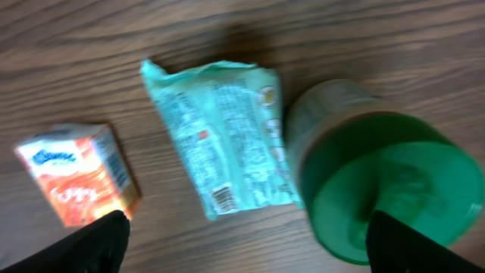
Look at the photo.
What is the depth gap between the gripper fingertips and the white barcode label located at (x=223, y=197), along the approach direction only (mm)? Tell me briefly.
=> 69 millimetres in the pointing direction.
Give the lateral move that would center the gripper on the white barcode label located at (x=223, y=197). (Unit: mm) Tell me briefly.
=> My estimate is 14 millimetres to the left.
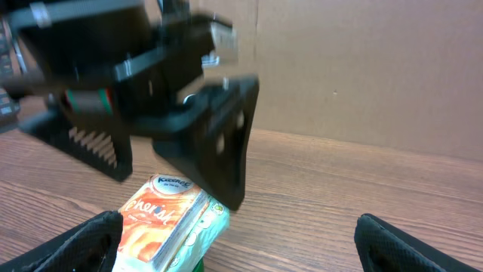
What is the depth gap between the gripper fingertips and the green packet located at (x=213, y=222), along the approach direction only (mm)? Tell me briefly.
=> 83 millimetres in the pointing direction.
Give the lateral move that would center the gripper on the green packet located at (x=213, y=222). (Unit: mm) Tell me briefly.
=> My estimate is 22 millimetres to the left.
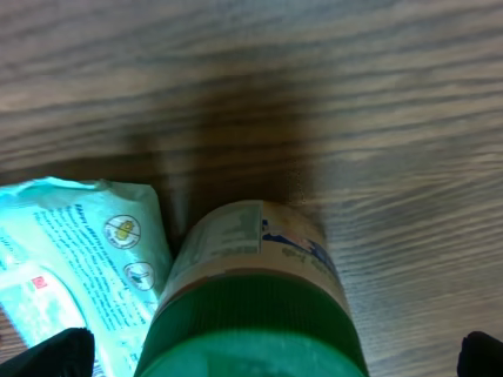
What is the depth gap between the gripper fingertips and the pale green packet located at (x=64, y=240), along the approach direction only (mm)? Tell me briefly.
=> 47 millimetres in the pointing direction.
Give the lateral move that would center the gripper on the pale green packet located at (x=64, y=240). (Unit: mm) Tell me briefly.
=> My estimate is 77 millimetres to the left.
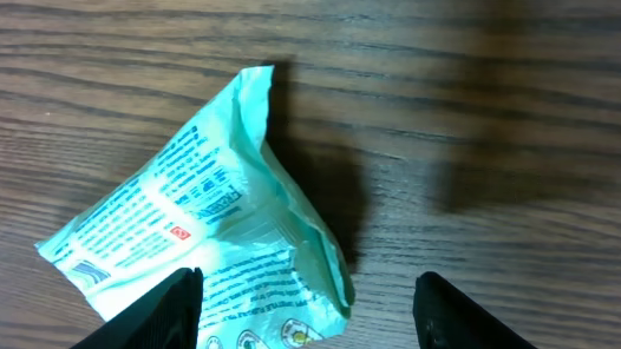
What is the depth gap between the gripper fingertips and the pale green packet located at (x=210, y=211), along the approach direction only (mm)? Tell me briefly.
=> 15 millimetres in the pointing direction.
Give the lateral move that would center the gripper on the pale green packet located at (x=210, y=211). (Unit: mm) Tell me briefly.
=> My estimate is 27 millimetres to the left.
